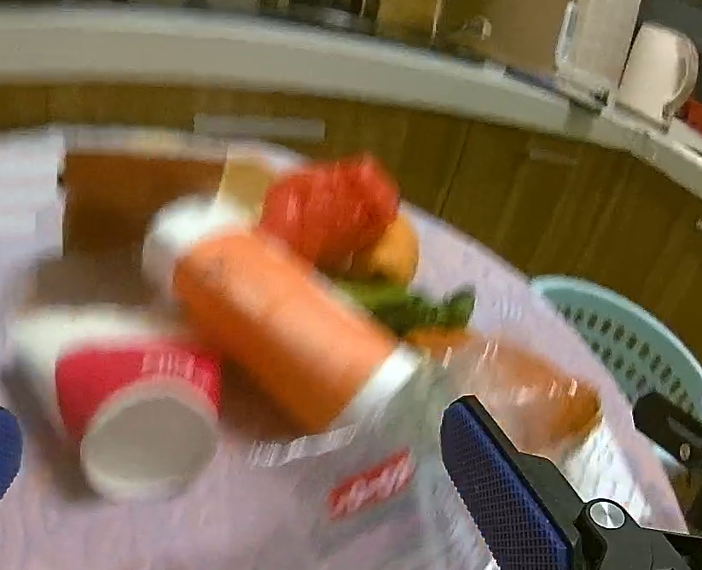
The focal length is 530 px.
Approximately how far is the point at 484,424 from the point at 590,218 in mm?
973

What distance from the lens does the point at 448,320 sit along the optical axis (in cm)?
29.3

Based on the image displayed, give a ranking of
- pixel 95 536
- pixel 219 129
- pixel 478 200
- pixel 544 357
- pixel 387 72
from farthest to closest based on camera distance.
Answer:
pixel 478 200 → pixel 387 72 → pixel 219 129 → pixel 544 357 → pixel 95 536

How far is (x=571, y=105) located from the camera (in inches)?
28.12

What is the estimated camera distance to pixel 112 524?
0.158 m

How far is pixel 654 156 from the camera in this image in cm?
82.4

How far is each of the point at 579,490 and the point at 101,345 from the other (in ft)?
0.761

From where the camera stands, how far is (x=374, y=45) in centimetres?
56.2

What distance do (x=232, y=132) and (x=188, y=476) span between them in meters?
0.383

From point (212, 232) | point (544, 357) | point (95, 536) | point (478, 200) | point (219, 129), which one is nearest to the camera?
point (95, 536)

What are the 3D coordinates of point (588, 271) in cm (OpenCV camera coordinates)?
(49.4, -2.2, 100.6)

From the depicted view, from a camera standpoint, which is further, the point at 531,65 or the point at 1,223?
the point at 531,65

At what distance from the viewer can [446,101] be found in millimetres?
593

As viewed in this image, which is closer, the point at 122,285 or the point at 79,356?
the point at 79,356

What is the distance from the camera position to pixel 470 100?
2.006 feet

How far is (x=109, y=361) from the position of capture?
17.3 centimetres

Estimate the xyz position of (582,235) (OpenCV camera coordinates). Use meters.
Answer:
(0.464, -0.091, 0.969)

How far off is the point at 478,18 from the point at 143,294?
2.654 feet

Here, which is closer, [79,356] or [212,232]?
[79,356]

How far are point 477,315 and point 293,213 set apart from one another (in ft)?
0.481

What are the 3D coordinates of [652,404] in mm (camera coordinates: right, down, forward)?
(133, 51, 197)

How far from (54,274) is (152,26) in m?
0.251

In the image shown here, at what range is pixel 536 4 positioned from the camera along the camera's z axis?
788 mm
